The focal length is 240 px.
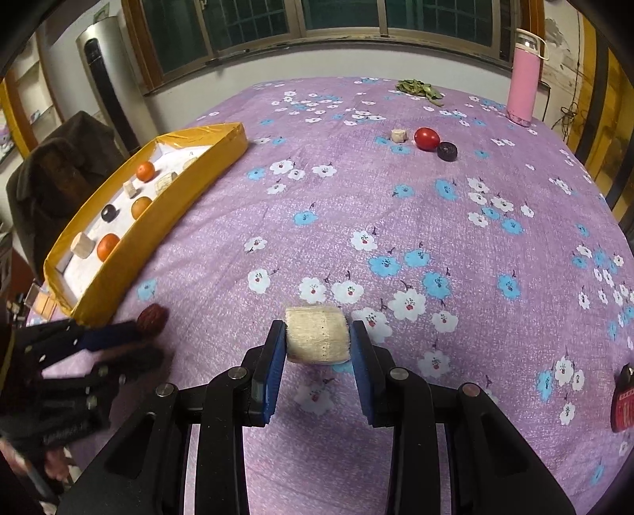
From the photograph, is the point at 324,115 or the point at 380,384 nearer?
the point at 380,384

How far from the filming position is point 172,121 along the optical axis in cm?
147.8

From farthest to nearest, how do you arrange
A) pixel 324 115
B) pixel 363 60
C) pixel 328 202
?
pixel 363 60 → pixel 324 115 → pixel 328 202

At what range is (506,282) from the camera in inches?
5.66

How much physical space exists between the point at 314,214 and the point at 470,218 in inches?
5.55

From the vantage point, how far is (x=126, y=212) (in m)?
0.27

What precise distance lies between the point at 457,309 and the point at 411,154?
7.59 inches

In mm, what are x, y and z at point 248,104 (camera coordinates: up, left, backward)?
(344, 144, -427)

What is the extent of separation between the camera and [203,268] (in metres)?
0.18

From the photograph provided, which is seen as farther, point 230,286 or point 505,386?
point 230,286

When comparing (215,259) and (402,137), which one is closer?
(215,259)

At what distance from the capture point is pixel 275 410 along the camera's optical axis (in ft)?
0.39

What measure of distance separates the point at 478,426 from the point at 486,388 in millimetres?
86

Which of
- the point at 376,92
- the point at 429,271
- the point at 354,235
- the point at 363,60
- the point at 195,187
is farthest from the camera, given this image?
the point at 363,60

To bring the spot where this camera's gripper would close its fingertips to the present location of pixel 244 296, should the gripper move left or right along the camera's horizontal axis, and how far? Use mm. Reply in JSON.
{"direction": "left", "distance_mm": 51}

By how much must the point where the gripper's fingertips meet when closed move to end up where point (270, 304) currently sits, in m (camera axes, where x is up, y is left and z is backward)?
(0.009, 0.031, -0.031)

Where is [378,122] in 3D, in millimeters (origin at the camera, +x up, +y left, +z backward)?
(209, -93, -307)

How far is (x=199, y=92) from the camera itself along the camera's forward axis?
4.058ft

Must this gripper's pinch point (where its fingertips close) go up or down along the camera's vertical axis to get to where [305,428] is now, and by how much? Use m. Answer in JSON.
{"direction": "down", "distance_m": 0.053}

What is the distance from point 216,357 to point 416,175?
9.52 inches

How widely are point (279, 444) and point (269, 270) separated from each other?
118 mm

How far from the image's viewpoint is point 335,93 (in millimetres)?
428

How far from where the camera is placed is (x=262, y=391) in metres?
0.07

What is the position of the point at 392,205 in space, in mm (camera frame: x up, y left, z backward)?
(52, -67, -201)

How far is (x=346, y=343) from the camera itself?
118mm

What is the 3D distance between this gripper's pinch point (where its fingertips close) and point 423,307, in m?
0.07

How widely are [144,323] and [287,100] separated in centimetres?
48.8
